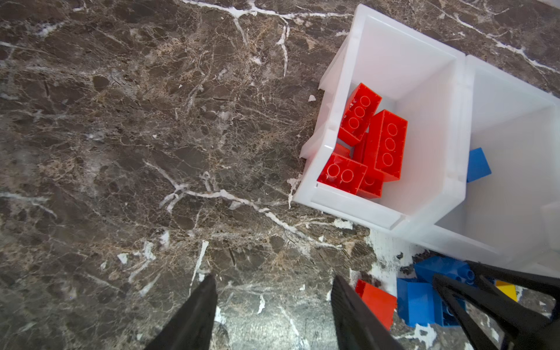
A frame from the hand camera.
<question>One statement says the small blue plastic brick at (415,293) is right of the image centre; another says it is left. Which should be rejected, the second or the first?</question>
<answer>The second.</answer>
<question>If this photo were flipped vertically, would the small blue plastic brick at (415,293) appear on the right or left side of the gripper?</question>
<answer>Right.</answer>
